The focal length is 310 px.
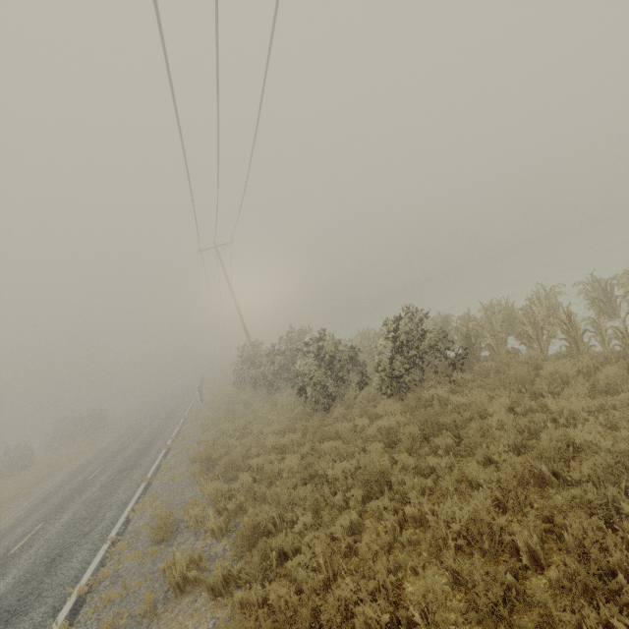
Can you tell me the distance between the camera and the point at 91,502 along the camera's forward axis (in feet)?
37.8

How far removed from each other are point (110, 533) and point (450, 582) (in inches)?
355

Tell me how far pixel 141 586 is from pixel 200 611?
1982 mm

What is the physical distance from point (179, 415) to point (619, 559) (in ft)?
86.2

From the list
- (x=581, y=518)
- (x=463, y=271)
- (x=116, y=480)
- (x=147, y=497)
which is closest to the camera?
(x=581, y=518)

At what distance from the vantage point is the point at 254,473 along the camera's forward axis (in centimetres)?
880

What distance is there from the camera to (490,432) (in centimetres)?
599

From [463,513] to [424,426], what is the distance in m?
3.79

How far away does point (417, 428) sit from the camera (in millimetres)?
7168

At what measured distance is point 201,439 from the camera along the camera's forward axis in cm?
1352

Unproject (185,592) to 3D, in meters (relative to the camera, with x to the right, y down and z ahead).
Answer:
(-2.24, 4.81, 5.45)

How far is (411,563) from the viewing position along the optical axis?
4293 millimetres

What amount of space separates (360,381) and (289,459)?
15.1 feet

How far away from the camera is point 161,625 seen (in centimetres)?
493

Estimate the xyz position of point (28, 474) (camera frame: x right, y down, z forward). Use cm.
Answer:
(-2170, 1214, 2391)

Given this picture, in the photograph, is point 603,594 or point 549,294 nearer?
point 603,594

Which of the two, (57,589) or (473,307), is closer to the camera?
(57,589)

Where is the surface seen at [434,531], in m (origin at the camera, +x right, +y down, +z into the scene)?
(1.65, 2.97, 4.30)

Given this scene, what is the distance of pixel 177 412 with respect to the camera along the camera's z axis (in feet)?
88.1

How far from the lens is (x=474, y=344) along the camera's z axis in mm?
11000

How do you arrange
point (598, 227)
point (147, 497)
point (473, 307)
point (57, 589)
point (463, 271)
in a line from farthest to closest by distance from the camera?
1. point (463, 271)
2. point (598, 227)
3. point (473, 307)
4. point (147, 497)
5. point (57, 589)

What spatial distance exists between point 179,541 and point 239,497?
61.3 inches
